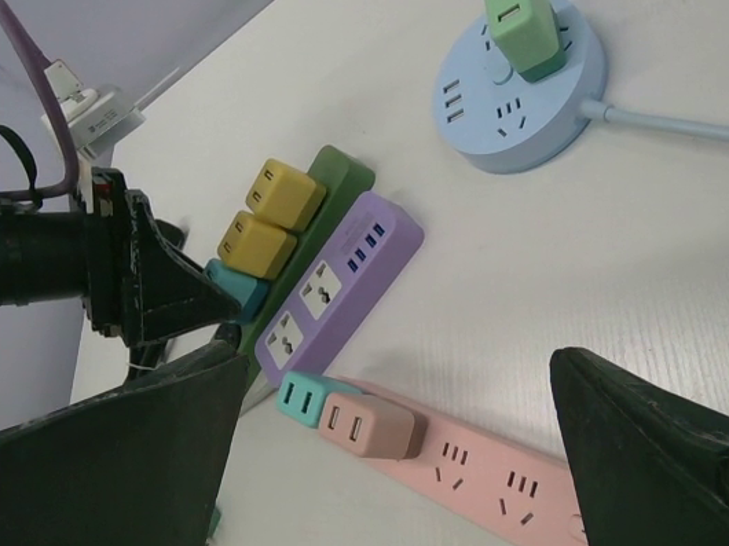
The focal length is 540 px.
Treating the picture as a map oriented with north at the top, which is further south: the green strip at (345,178) or the green plug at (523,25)?
The green strip.
Two claims: the green plug is to the left of the green strip at (345,178), or the green plug is to the right of the green strip at (345,178), from the camera's view. Which direction appears in the true claim: right or left?
Right.
Project the centers of the green plug and the green strip at (345,178) onto the image's horizontal axis. Which end of the resulting interval, right or left, comes from the green strip at (345,178)?
Left.
Were the two exactly the same model, which would appear bigger in this gripper's view, the pink power strip at (513,490) or the green strip at (345,178)?
The pink power strip.
Pushing the pink power strip at (513,490) leftward: does that bring it nearer the image centre?
Yes.
Suppose a depth-based mist overlay is applied to the picture. Which of the green strip at (345,178) or the pink power strip at (513,490) would be hidden less by the mist?
The pink power strip.
